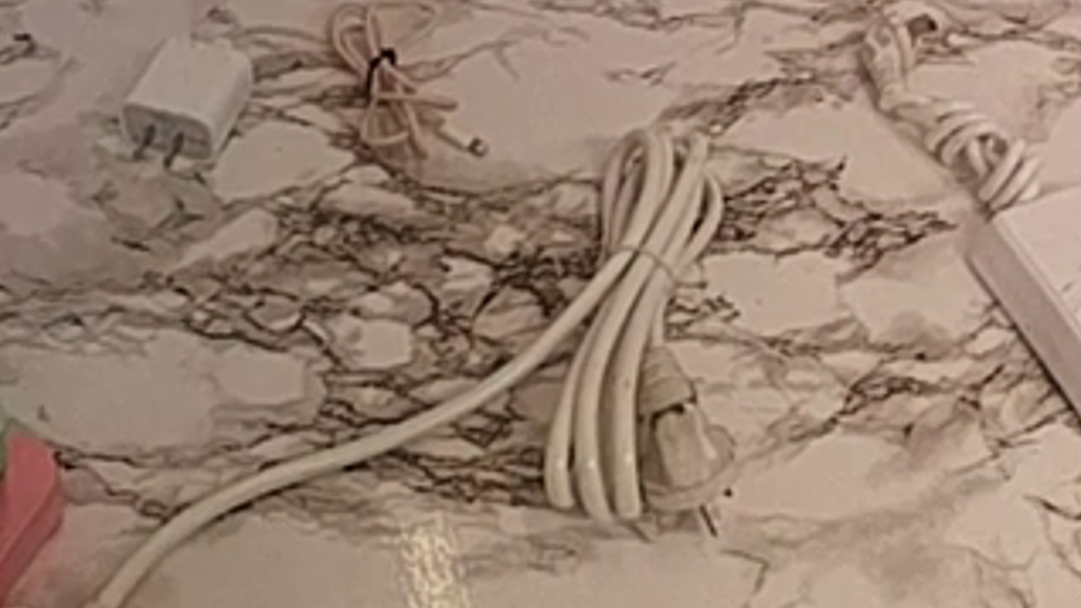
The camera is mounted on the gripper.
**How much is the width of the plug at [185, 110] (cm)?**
4.2 cm

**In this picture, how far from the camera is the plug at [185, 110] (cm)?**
44.7 cm

